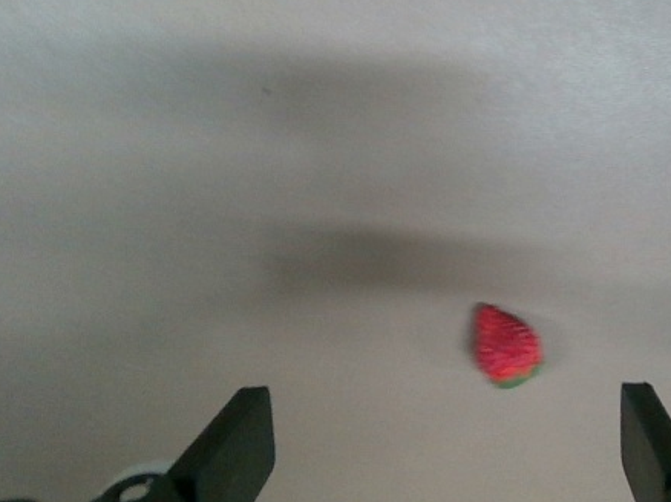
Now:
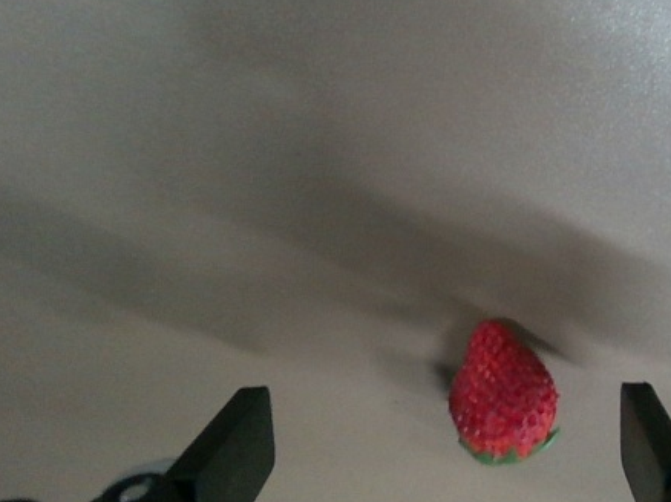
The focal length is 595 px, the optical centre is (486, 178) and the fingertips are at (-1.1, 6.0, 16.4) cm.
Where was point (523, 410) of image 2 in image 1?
[516, 347]
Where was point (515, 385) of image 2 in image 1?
[509, 334]
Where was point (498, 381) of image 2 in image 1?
[498, 334]
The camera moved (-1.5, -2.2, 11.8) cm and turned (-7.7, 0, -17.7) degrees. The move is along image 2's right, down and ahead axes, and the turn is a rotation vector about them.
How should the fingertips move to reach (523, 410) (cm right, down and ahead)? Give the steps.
Match in image 1: (516, 347)
Lens distortion: small
With the camera's turn undone = (516, 347) rotated by (7.7, 0, 17.7) degrees = (476, 266)
Shift in y = 266 − 410 = -144 px
Pixels from centre = 266 − 178 = 88 px
Depth = (focal length × move down − pixels from centre × move ahead) / shift = (595 × (-2.2) − 88 × 11.8) / (-144) = (-1309 − 1038.4) / (-144) = -2347.4 / (-144) = 16.3 cm
Right of the camera = (x − centre x) × depth / focal length = (523 − 486) × 16.3 / 595 = 1.0 cm
Down from the camera = (y − centre y) × depth / focal length = (410 − 178) × 16.3 / 595 = 6.4 cm
From the fingertips = (right, down, depth) − fingertips = (1.0, 6.4, 16.3) − (-1.1, 6.0, 16.4) = (2.1, 0.4, -0.1) cm
Between the fingers? maybe
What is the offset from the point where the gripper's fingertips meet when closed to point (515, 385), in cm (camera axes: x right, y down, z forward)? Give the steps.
Match in image 1: (509, 334)
Lens distortion: small
With the camera's turn undone = (509, 334) rotated by (7.7, 0, 17.7) degrees = (473, 252)
Shift in y = 252 − 385 = -133 px
Pixels from centre = 252 − 178 = 74 px
Depth = (focal length × move down − pixels from centre × move ahead) / shift = (595 × (-2.2) − 74 × 11.8) / (-133) = (-1309 − 873.2) / (-133) = -2182.2 / (-133) = 16.4 cm
Right of the camera = (x − centre x) × depth / focal length = (515 − 486) × 16.4 / 595 = 0.8 cm
Down from the camera = (y − centre y) × depth / focal length = (385 − 178) × 16.4 / 595 = 5.7 cm
From the fingertips = (right, down, depth) − fingertips = (0.8, 5.7, 16.4) − (-1.1, 6.0, 16.4) = (1.9, -0.3, 0.0) cm
Between the fingers? yes
